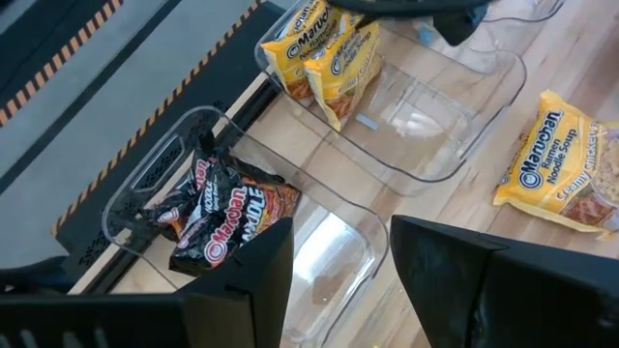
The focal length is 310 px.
Report the depth value at the yellow packet at (559,183). It's 0.339 m away.
What's the lateral misalignment of the yellow packet at (559,183) relative to the jaws? Around 0.259 m right.
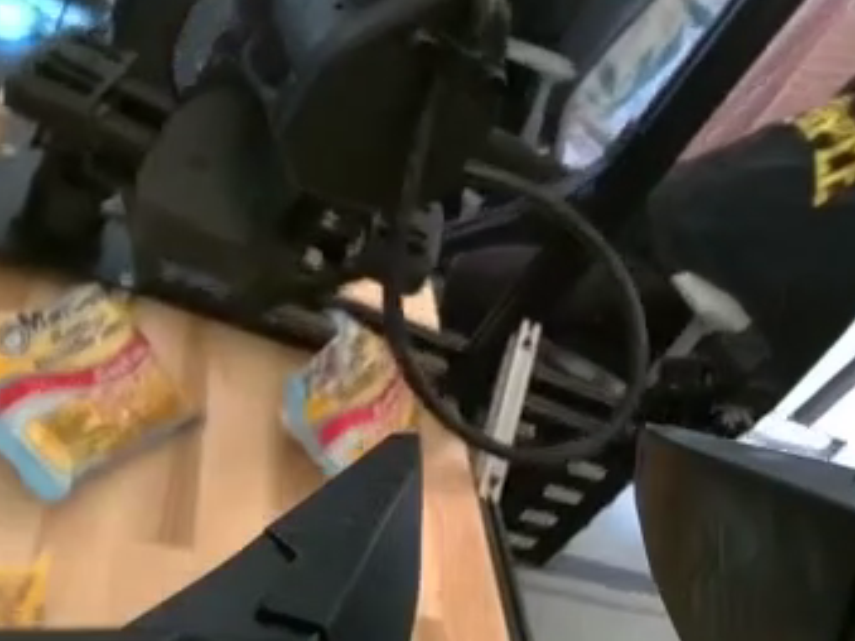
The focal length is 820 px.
Report the depth value at the yellow packet at (71,397). It's 0.470 m away.
What's the lateral misalignment of the yellow packet at (71,397) relative to the jaws? Around 0.231 m left.
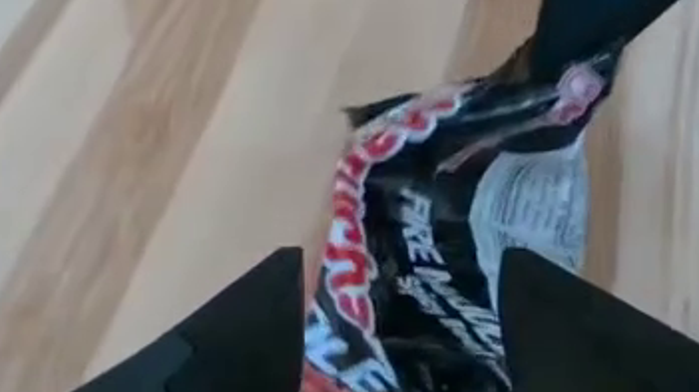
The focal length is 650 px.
Report the depth value at the black noodle packet. It's 0.160 m away.
What's the lateral misalignment of the black noodle packet relative to the jaws? Around 0.019 m right.
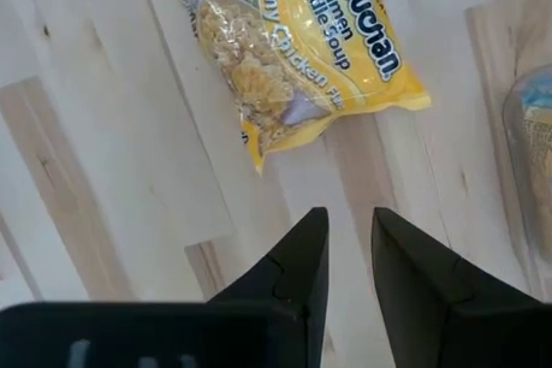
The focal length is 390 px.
Report the depth value at the yellow packet at (291,24). It's 0.231 m away.
What's the lateral misalignment of the yellow packet at (291,24) relative to the jaws? Around 0.024 m left.
